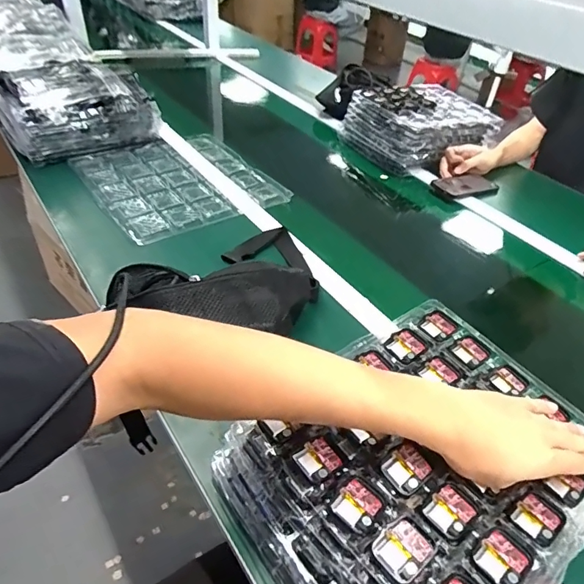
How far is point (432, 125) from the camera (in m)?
1.085
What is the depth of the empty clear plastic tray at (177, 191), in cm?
90.4
